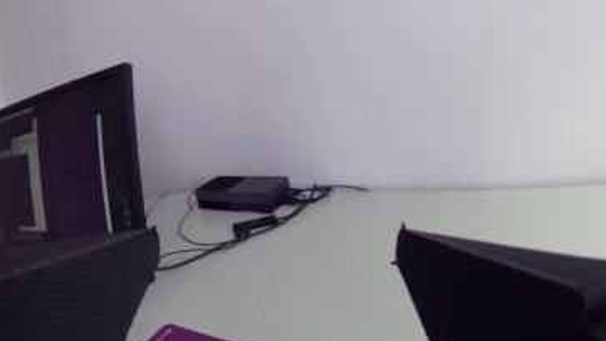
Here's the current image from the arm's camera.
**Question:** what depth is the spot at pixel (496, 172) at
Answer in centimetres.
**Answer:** 82.2

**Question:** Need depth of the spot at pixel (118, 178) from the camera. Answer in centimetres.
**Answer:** 58.8

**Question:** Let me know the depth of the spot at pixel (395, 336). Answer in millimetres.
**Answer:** 478

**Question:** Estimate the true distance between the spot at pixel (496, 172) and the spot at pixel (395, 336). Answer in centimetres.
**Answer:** 52.2

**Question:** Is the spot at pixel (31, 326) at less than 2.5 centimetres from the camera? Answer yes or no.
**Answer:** No

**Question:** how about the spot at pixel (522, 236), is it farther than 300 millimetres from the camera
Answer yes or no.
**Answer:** Yes

